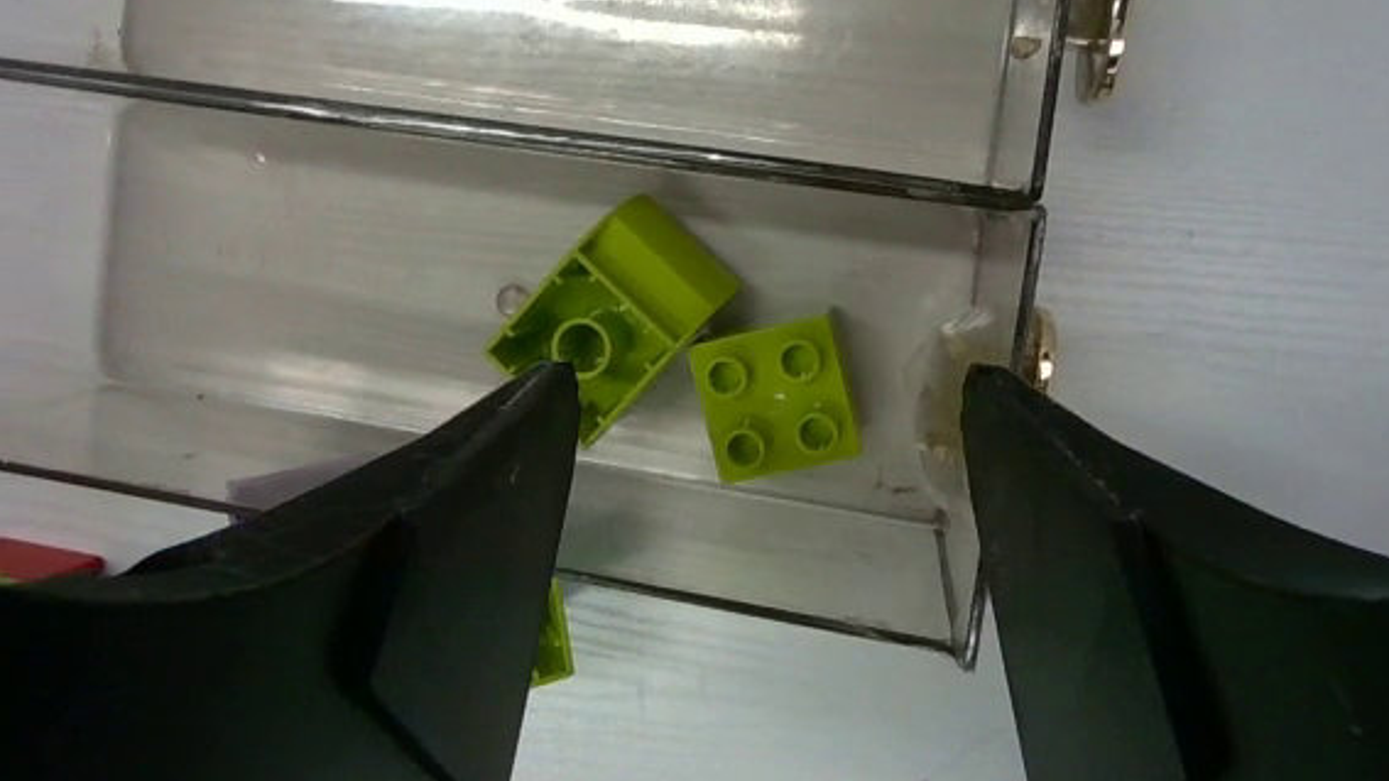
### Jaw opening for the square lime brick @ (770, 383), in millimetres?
31 mm

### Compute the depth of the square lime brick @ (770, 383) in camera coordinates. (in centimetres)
20.8 cm

